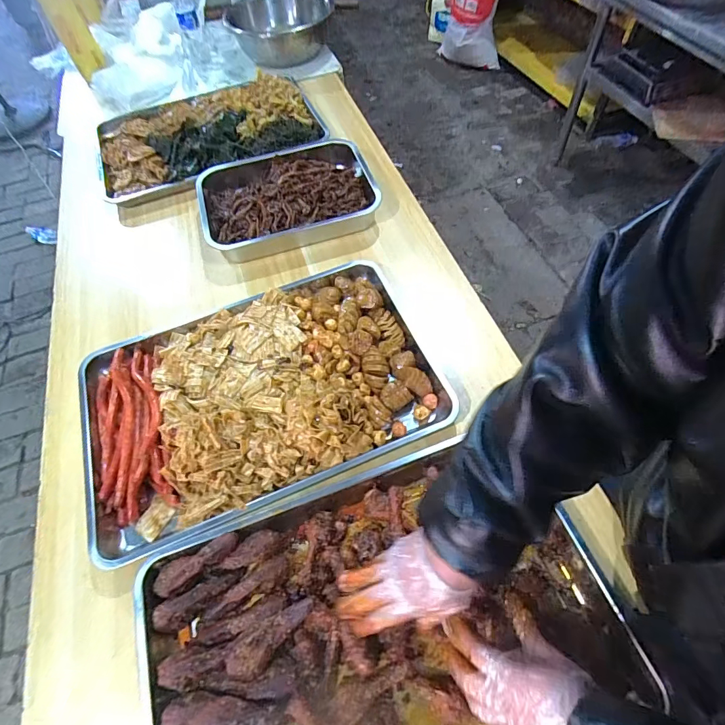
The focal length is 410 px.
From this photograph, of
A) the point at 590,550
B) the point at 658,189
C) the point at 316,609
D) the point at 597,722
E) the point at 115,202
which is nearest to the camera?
the point at 597,722

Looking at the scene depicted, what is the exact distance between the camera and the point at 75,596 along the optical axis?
1.893 feet

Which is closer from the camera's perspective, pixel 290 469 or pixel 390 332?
pixel 290 469

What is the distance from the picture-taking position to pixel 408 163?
7.415 ft

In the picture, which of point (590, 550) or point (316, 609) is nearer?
point (316, 609)

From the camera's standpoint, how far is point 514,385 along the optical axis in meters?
0.42

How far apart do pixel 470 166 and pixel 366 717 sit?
2318 mm

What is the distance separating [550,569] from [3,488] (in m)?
1.79

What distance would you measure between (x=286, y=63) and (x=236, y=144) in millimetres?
469

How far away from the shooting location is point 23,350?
1809 mm

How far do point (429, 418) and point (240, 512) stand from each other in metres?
0.33

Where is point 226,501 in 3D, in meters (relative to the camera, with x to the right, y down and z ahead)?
(-0.205, 0.210, 0.618)

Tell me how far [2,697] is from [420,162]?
8.801 ft

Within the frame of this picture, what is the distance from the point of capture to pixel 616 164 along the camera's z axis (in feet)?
6.92

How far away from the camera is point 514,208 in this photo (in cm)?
200.2

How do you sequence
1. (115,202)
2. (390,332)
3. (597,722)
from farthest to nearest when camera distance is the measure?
(115,202) → (390,332) → (597,722)

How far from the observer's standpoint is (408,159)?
2282mm

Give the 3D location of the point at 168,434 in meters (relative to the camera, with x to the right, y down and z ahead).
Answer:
(-0.306, 0.113, 0.647)

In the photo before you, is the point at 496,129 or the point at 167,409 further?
the point at 496,129

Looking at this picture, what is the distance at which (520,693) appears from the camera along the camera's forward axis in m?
0.42

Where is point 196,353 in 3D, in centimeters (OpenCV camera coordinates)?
(-29.7, -1.6, 73.5)

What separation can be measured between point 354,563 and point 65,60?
6.411ft

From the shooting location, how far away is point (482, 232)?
194.6 cm
